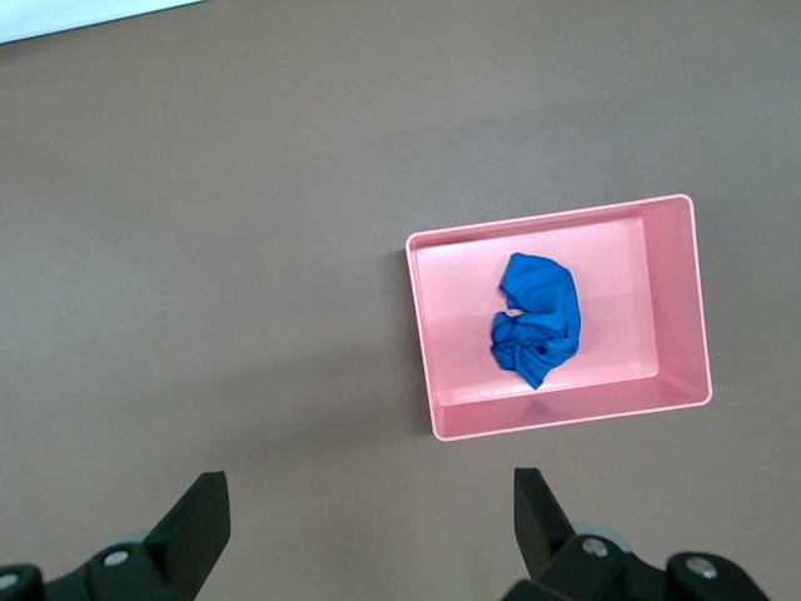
Input: Is the cloth at (535, 341) less than 200 millimetres wide from edge to edge? Answer yes or no.
Output: Yes.
Input: State which way the cloth at (535, 341) must move sideways for it to be horizontally centred in the photo.
Output: Left.
Input: left or right: which way must the pink bin at (630, 253) shift to be centred horizontally in the frame?
Output: Left.
